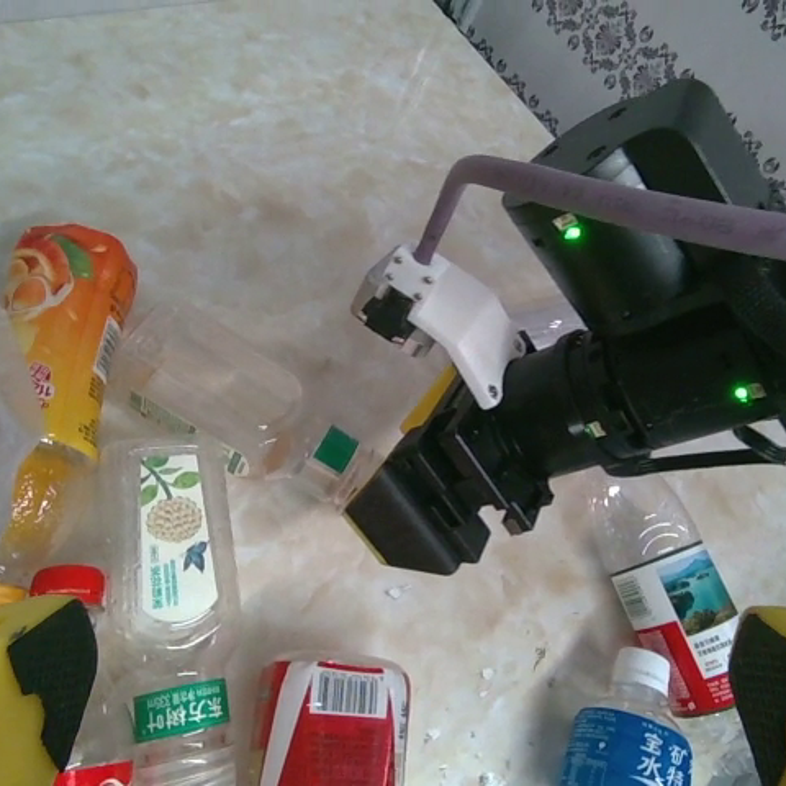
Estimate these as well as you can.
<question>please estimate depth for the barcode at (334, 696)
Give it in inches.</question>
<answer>11.0 in</answer>
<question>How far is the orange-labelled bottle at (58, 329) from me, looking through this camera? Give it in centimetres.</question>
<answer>31.2 cm</answer>
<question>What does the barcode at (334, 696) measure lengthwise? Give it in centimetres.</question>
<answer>3.3 cm</answer>
